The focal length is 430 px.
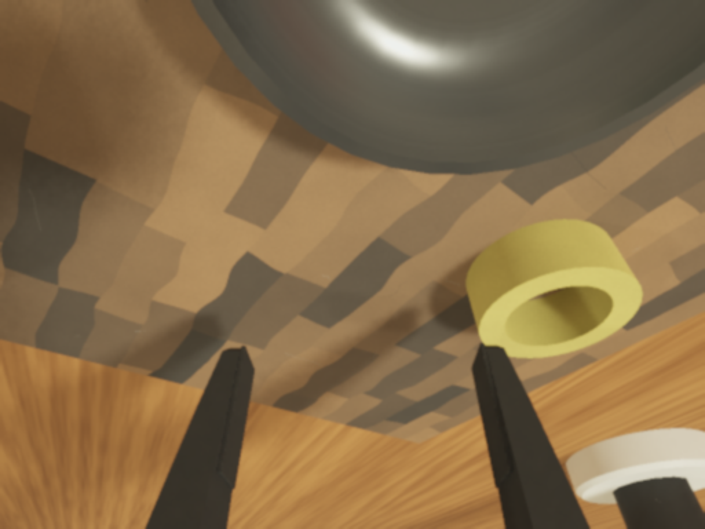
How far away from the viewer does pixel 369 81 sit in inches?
3.29

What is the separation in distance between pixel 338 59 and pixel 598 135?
52 mm

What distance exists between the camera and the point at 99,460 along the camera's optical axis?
0.264 m

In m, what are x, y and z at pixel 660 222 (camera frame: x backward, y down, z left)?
(-0.131, -0.013, -0.093)

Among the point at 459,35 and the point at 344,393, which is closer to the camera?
the point at 459,35

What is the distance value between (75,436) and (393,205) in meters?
0.225

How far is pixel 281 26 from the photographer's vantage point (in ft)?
0.241

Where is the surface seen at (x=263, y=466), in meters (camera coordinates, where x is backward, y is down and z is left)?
(-0.284, 0.133, 0.058)

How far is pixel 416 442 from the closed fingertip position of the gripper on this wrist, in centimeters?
15.9

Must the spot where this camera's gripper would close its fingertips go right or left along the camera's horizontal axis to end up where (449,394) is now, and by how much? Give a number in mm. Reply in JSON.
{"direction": "right", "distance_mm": 45}

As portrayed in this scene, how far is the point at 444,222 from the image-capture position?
0.127 meters

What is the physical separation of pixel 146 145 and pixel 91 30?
26 millimetres

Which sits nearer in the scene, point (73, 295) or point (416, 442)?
point (73, 295)

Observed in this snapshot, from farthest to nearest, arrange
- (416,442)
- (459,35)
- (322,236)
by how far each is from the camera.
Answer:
(416,442), (322,236), (459,35)

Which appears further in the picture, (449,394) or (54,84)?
(449,394)

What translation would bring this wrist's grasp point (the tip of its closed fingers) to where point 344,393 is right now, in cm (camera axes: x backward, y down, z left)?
(-7.5, 3.4, 0.7)

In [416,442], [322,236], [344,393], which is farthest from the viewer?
[416,442]

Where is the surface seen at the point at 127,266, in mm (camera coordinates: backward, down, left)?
(-135, 1, 71)

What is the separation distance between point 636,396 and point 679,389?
0.020 meters

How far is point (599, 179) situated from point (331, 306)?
92 millimetres

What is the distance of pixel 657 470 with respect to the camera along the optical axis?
25.6 centimetres

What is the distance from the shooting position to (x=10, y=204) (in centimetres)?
11.6

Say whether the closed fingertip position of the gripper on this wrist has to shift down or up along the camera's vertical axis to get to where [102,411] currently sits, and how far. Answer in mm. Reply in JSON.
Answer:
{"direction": "down", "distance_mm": 44}

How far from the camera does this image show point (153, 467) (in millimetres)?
277

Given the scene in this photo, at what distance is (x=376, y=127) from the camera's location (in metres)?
0.084

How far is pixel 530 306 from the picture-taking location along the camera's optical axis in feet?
0.511

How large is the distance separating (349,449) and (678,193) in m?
0.220
